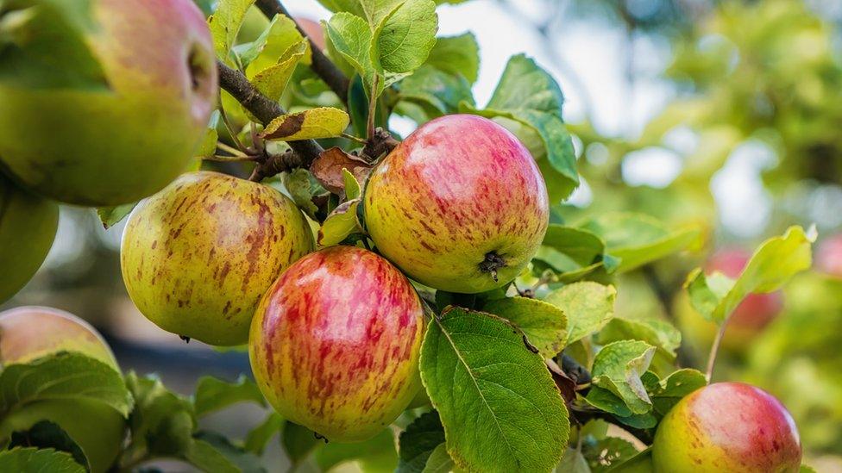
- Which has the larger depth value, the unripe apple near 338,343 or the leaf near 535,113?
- the leaf
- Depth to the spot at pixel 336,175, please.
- 45.5 centimetres
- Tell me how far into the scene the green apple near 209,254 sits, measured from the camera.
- 43.7 centimetres
